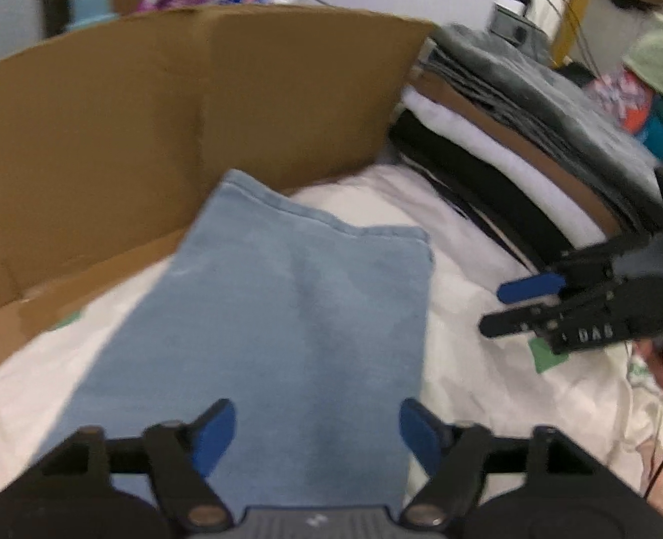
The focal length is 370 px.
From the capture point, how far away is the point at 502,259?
35.1cm

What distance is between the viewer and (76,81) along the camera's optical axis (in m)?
0.190

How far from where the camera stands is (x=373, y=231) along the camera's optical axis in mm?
319

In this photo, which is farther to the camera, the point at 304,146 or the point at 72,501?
the point at 304,146

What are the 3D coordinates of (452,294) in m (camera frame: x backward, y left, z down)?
(-0.311, -0.105, 0.020)

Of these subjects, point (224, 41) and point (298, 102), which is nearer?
point (224, 41)

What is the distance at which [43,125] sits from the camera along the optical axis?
0.631 ft

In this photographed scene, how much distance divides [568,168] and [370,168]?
0.221 meters

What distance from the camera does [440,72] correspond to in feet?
1.035

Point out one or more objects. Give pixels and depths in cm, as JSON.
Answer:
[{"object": "cardboard wall", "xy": [160, 116], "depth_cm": 25.3}, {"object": "white bedding", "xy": [486, 276], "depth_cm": 33.4}]

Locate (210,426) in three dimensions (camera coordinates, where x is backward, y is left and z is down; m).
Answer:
(-0.109, 0.040, 0.051)

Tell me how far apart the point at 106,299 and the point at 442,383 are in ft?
0.862

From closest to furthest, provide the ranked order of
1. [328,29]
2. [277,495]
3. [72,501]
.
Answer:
[72,501] → [277,495] → [328,29]

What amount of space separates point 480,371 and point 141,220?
0.314 metres

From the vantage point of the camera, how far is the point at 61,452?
0.066 meters

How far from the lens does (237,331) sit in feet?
0.771

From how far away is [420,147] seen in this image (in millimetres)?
388

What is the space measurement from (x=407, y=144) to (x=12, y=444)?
18.02 inches
